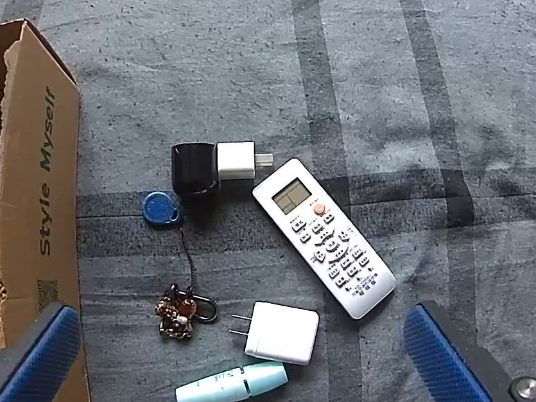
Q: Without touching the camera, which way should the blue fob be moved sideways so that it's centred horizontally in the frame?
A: Right
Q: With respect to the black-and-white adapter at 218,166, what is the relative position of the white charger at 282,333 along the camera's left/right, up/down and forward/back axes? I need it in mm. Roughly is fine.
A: Right 50 mm, down 127 mm, back 25 mm
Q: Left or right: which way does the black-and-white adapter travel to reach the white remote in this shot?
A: Right
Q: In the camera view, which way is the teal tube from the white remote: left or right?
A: Left
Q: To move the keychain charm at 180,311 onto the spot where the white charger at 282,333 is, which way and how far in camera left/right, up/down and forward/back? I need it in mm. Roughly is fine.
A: Right 80 mm, down 13 mm, back 14 mm
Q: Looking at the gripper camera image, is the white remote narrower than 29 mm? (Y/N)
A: N
